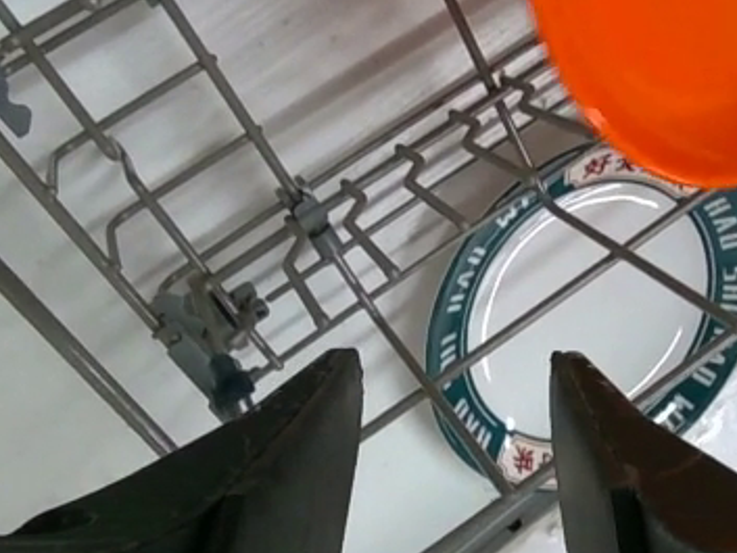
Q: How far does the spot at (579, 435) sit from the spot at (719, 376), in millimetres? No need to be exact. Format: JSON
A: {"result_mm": 412}
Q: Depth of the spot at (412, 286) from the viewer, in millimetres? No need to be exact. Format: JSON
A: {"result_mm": 385}
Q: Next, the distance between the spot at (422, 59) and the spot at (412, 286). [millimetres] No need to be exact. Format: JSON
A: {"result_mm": 104}
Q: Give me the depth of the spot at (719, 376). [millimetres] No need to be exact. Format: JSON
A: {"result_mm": 468}
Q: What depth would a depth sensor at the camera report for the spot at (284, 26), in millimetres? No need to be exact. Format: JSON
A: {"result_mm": 326}
